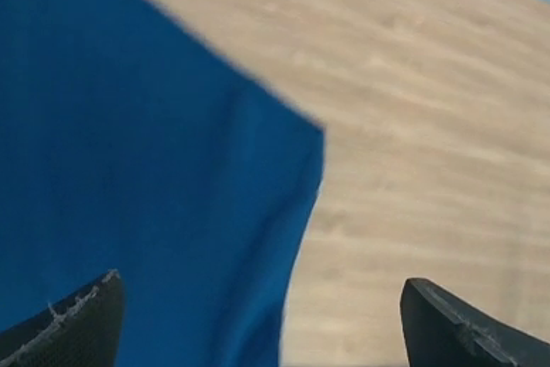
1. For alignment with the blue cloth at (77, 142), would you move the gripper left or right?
Easy: left.
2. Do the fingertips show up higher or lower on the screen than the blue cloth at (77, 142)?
In the image, the fingertips appear lower than the blue cloth at (77, 142).
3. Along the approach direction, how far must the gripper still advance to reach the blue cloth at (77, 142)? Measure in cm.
Roughly 8.7 cm.
